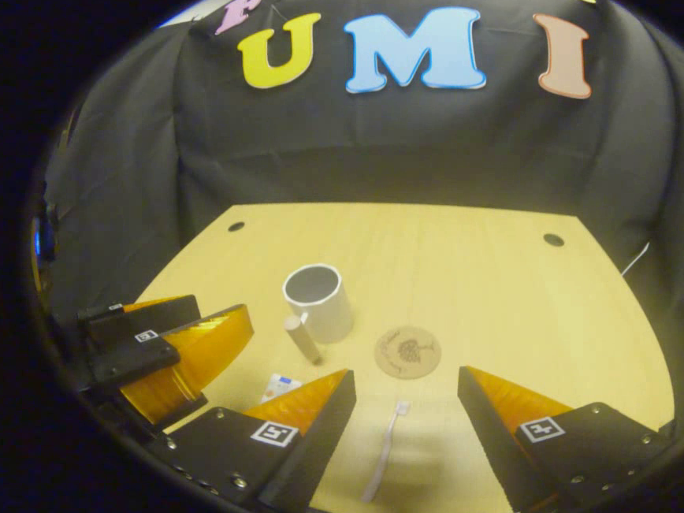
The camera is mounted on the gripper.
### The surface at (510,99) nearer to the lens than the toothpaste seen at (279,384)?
no

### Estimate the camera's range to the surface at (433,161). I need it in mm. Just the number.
564

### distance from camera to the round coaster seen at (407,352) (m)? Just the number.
0.284

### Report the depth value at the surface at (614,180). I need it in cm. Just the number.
31.4

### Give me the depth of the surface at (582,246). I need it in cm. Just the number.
36.9

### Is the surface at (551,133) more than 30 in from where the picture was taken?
no

